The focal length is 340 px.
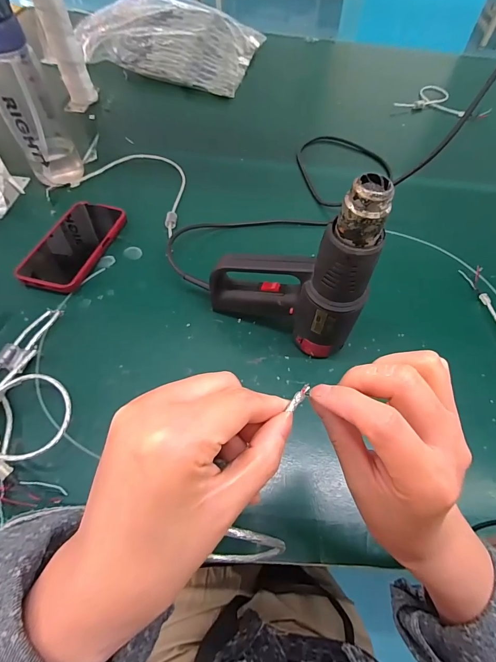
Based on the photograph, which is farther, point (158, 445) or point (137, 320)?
point (137, 320)

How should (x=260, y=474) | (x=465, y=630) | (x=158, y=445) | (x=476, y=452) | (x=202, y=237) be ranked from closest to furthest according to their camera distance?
(x=158, y=445) → (x=260, y=474) → (x=465, y=630) → (x=476, y=452) → (x=202, y=237)

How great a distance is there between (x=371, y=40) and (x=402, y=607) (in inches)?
77.78

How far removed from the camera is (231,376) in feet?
0.56

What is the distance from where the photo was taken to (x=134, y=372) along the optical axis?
0.42m

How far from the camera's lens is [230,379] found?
170 mm

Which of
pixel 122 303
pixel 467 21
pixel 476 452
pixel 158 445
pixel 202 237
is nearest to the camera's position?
pixel 158 445

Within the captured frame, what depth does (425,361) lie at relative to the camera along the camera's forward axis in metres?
0.17

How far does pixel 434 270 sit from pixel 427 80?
1.903 ft

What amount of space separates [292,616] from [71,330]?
0.43m

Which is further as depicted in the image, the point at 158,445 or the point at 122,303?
the point at 122,303

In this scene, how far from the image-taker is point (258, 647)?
372 millimetres

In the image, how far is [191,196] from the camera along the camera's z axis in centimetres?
66.2

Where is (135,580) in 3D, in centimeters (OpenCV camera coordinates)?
(-4.0, 9.0, 12.9)

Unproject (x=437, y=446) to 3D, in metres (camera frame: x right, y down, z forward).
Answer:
(0.089, 0.053, 0.154)

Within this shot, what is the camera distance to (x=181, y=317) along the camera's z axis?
453 millimetres

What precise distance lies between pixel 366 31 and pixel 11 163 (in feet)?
5.15

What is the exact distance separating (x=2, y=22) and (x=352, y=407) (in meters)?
0.57

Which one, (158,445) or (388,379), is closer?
(158,445)

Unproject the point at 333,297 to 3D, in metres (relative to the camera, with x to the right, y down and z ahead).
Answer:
(0.086, -0.034, 0.330)

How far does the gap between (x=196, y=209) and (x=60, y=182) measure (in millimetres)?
229

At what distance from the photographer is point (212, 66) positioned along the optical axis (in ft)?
2.43

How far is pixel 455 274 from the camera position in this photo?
1.674ft
